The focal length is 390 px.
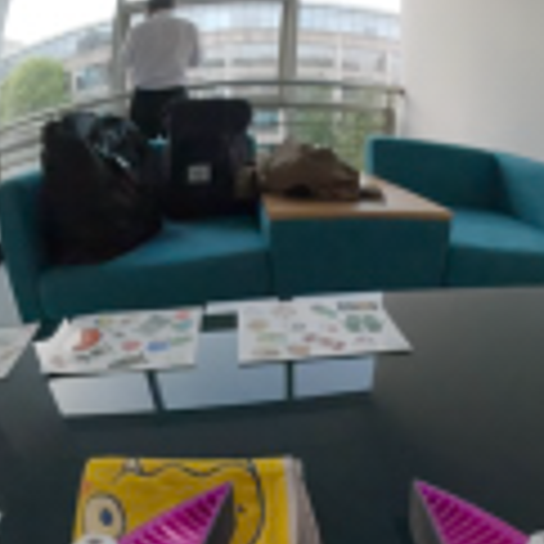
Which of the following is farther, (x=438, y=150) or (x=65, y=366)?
(x=438, y=150)

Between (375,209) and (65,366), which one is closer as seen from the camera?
(65,366)

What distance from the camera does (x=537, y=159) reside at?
129.2cm

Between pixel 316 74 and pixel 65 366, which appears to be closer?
pixel 65 366

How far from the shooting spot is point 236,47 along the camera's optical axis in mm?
2542

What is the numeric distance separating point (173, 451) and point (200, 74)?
2838 mm

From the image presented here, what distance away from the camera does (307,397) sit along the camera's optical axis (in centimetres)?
37.8

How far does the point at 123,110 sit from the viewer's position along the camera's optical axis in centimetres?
257.0

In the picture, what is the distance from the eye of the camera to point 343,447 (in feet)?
1.02

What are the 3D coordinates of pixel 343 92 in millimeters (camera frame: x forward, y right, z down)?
(2648, 484, -1342)

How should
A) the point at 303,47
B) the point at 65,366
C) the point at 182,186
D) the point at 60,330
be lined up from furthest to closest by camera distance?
the point at 303,47
the point at 182,186
the point at 60,330
the point at 65,366

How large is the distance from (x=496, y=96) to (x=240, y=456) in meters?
1.88

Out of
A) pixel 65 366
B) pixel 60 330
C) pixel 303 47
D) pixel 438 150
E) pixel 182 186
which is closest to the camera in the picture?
pixel 65 366

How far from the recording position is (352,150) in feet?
9.21

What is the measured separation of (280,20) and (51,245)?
245.9 centimetres

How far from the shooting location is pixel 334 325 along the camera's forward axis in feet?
1.69

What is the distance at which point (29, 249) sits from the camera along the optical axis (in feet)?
2.79

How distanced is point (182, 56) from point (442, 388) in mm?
2331

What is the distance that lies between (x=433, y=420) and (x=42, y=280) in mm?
925

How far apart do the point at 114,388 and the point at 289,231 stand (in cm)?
57.1

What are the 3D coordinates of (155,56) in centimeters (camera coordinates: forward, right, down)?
(199.8, -71.6, -130.4)

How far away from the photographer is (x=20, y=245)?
2.746ft

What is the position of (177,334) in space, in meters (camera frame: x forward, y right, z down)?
(0.504, -0.125, 0.079)
